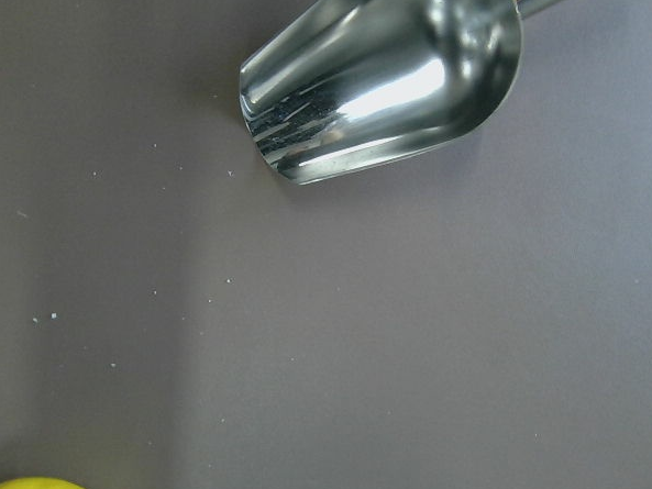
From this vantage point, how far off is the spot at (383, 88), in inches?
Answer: 10.6 in
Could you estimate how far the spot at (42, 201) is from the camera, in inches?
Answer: 11.4 in
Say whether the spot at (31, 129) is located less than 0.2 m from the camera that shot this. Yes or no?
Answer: no
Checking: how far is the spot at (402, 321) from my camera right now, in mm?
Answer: 314 mm
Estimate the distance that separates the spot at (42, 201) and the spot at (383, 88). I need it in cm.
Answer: 20.1 cm
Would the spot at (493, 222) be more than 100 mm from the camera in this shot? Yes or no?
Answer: yes
